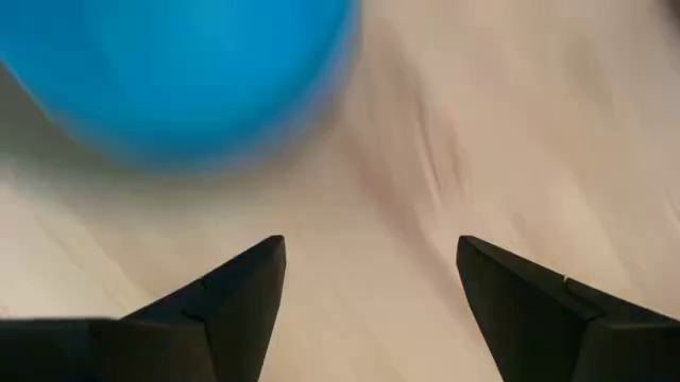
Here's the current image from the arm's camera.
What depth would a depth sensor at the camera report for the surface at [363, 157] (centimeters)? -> 18.4
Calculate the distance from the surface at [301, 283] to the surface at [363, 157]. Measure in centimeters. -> 7.7
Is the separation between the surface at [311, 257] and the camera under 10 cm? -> no
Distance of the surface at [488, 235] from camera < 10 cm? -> no
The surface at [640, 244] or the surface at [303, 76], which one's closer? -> surface at [303, 76]
